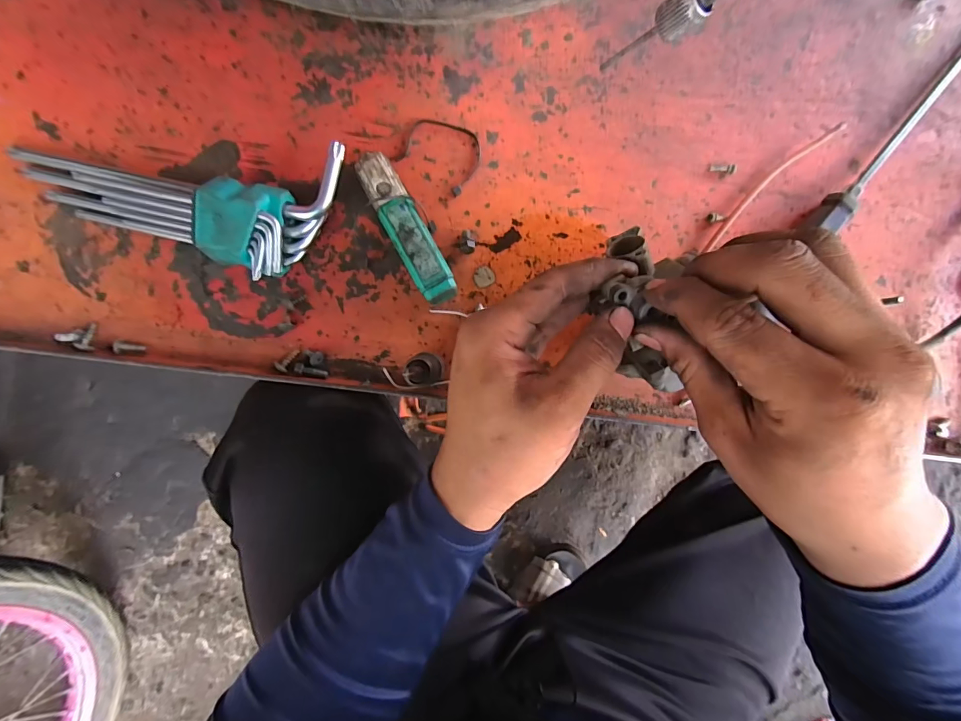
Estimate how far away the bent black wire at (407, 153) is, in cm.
28.1
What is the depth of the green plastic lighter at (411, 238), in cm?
27.5
